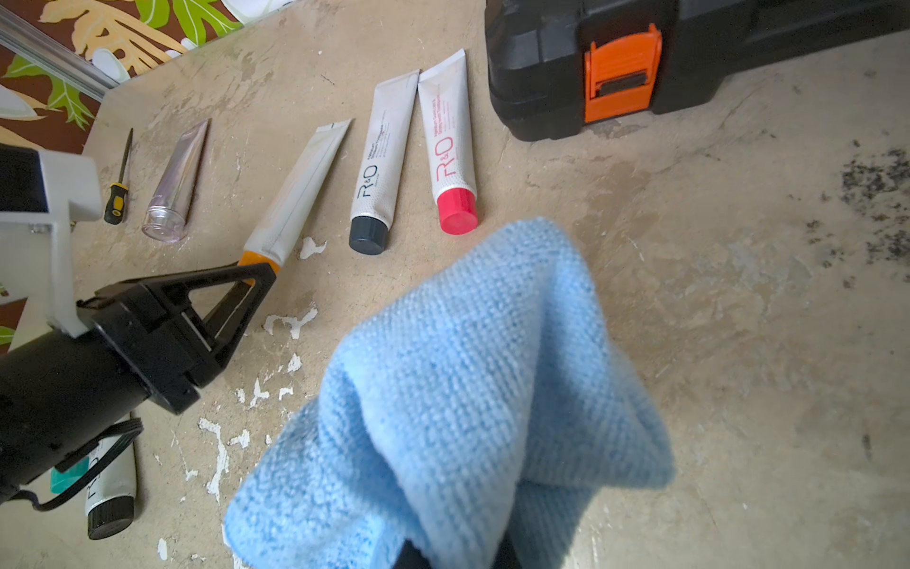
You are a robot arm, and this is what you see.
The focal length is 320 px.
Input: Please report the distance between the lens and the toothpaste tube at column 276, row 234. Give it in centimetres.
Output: Roughly 26.1 cm
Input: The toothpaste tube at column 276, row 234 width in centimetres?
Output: Roughly 3.2 cm
